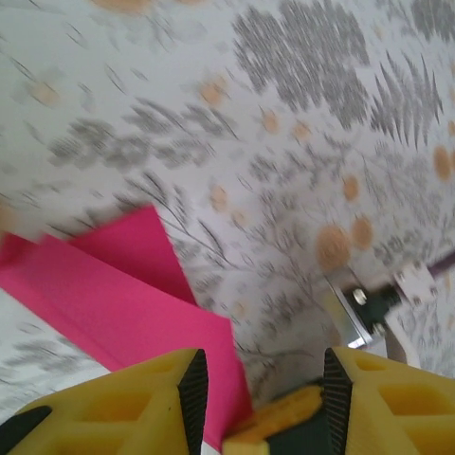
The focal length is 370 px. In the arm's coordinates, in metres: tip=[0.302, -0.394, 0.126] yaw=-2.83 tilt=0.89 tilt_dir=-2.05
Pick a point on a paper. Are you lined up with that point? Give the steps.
Paper: at (115, 303)
Going straight down, the gripper lands at: (121, 324)
Offset right in the picture: about -0.004 m
Offset up in the picture: about 0.010 m
Picture right, in the arm's axes = (cos(yaw), sin(yaw)) = (cos(-2.83), sin(-2.83)) = (-0.952, -0.307)
Picture up, in the arm's axes = (-sin(yaw), cos(yaw)) = (0.307, -0.952)
Move = offset right * picture right + offset up * picture up = -0.004 * (-0.952, -0.307) + 0.010 * (0.307, -0.952) = (0.007, -0.008) m
Target = tip + move = (0.302, -0.394) + (0.007, -0.008) = (0.309, -0.402) m
Length of the move = sqrt(0.007^2 + (-0.008)^2) = 0.011 m
Lined up (within 0.02 m)? 0.011 < 0.02, so yes
